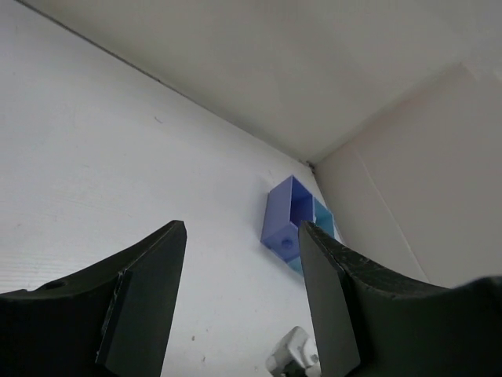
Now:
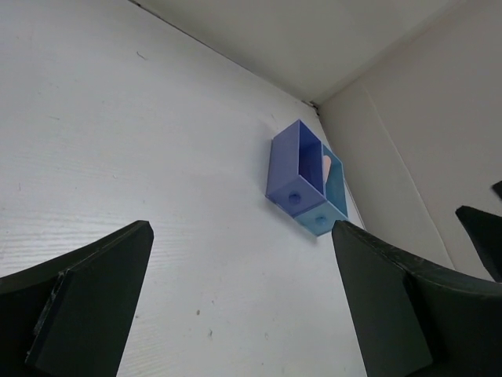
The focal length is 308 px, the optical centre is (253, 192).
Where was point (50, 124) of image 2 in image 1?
[83, 171]
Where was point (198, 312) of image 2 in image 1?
[193, 338]
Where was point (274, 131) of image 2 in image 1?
[271, 185]
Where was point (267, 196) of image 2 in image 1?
[262, 242]
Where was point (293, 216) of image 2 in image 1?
[286, 261]
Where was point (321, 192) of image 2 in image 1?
hidden
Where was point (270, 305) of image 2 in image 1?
[261, 341]
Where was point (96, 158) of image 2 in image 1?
[116, 199]
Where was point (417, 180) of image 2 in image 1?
[406, 232]
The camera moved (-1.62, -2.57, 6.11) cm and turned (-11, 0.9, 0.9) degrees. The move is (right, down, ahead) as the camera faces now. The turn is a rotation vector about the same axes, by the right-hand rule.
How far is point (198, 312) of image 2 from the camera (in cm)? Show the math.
In image 1: (193, 338)
Lens distortion: small
Without the rotation = (193, 338) rotated by (11, -0.9, -0.9) degrees = (194, 272)
Disparity in y = 272 − 312 = -40 px
Pixels from centre = 272 − 192 = 80 px
Depth = (focal length × move down − pixels from centre × move ahead) ÷ disparity = (308 × (-2.57) − 80 × 6.11) ÷ (-40) = (-791.56 − 488.8) ÷ (-40) = -1280.36 ÷ (-40) = 32.0 cm
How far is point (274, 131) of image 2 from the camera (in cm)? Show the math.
In image 1: (271, 185)
Lens distortion: small
Without the rotation = (271, 185) rotated by (11, -0.9, -0.9) degrees = (266, 125)
Disparity in x = 266 − 274 = -8 px, too small to triangulate
Depth by eye ≈ 64.8 cm
